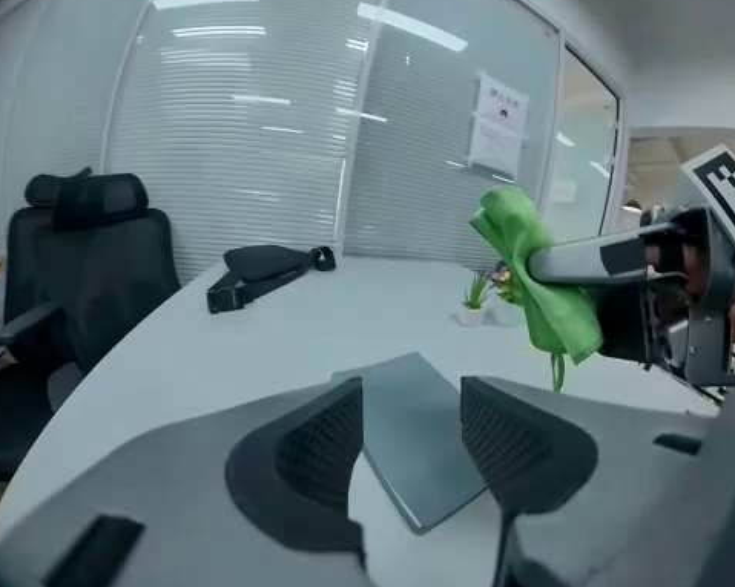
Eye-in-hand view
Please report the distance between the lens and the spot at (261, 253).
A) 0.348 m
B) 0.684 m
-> B
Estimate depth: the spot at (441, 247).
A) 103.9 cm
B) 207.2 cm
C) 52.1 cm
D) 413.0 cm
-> A
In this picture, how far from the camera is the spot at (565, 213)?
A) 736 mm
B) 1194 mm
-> B
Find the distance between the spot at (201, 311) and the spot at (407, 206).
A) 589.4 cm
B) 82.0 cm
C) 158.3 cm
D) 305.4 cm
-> B
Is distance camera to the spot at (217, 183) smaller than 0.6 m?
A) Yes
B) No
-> B
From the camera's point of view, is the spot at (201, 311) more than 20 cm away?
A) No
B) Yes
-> B
